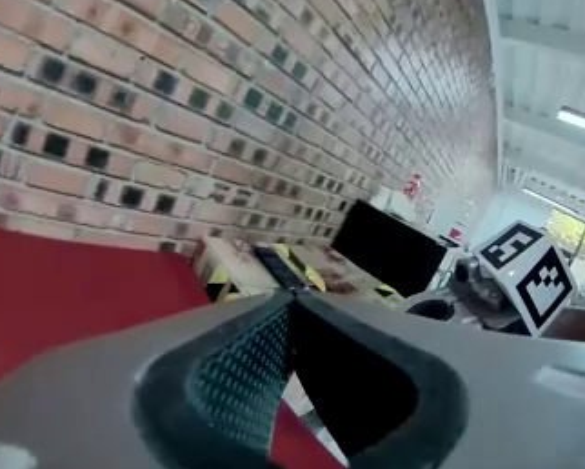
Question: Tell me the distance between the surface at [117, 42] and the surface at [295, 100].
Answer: 17 in.

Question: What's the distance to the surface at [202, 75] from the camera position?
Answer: 18 in.

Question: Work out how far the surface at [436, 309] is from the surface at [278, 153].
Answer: 22 in.

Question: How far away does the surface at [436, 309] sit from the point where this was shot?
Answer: 11 in.

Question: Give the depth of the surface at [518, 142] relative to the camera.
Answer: 136 in.

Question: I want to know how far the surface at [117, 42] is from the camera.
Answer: 13 in.

